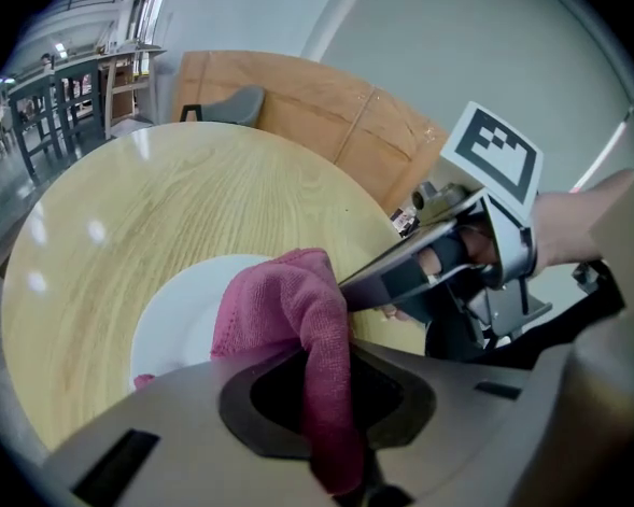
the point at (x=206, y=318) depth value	9.3 cm
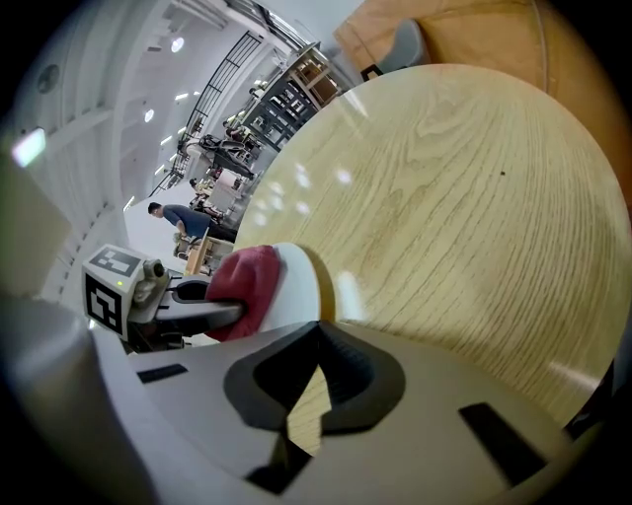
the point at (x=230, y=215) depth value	329.1 cm
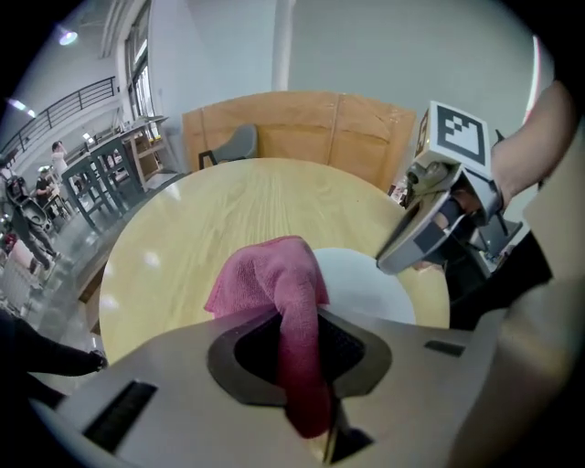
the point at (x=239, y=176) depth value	30.7 cm
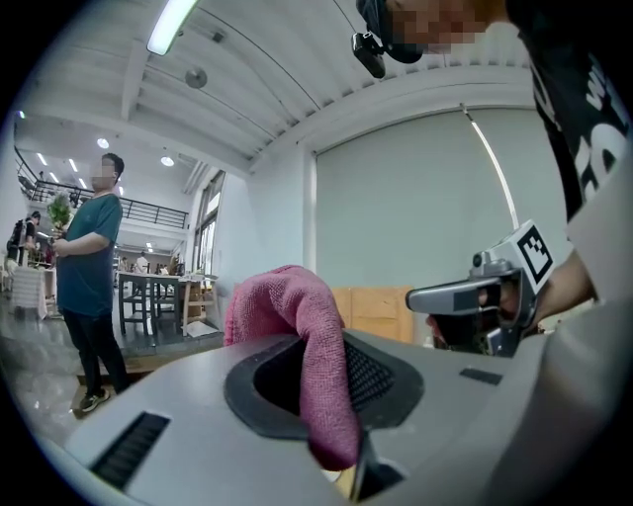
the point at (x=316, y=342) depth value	8.0 cm
